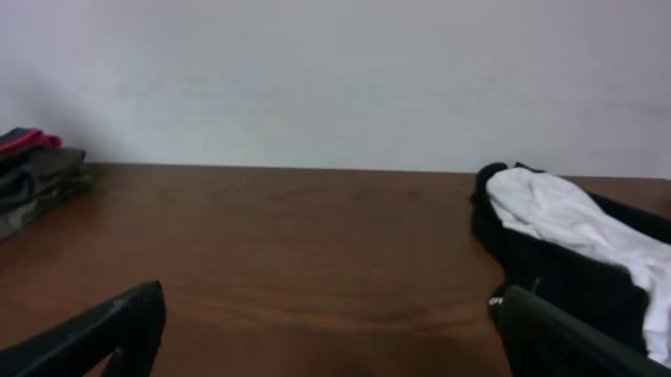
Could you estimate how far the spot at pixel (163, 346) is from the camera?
around 32.5 centimeters
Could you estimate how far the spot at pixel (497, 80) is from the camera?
around 53.4 centimeters
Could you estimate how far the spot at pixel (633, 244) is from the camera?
around 40.7 centimeters
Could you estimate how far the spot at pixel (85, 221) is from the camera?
around 50.3 centimeters
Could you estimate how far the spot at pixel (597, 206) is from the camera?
around 48.1 centimeters
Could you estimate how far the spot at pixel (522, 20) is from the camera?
around 48.9 centimeters
